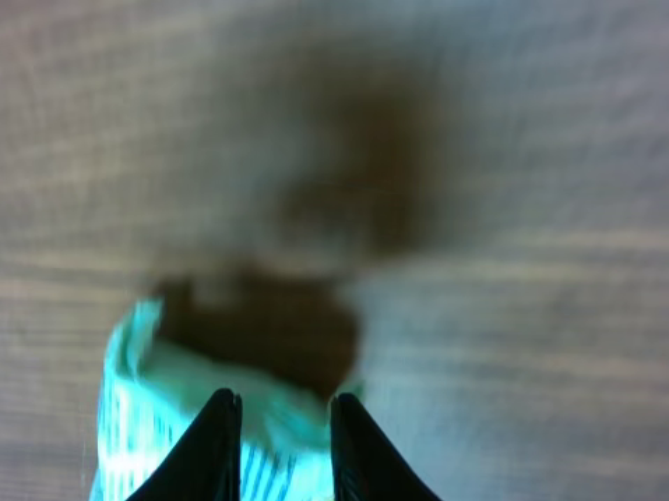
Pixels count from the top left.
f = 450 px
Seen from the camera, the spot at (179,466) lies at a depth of six centimetres.
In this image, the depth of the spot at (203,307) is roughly thirteen centimetres.
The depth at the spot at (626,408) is thirteen centimetres.
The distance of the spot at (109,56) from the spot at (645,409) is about seventeen centimetres.
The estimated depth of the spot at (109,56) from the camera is eleven centimetres.
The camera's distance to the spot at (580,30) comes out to ten centimetres.
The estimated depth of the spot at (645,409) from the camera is thirteen centimetres.
